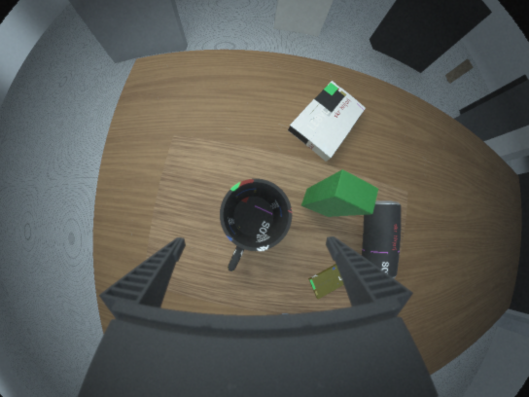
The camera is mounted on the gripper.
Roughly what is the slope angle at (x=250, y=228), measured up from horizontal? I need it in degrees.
0 degrees
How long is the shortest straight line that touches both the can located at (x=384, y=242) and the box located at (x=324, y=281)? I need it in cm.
1.4 centimeters
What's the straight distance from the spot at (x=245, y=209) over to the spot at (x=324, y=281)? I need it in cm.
17.1 centimeters
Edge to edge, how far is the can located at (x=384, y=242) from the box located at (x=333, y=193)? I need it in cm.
4.7 centimeters
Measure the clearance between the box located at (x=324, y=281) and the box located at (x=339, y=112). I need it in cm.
16.7 centimeters
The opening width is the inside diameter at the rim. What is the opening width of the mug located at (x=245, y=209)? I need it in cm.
7.5 centimeters
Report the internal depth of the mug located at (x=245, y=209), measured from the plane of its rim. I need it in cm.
7.5 centimeters
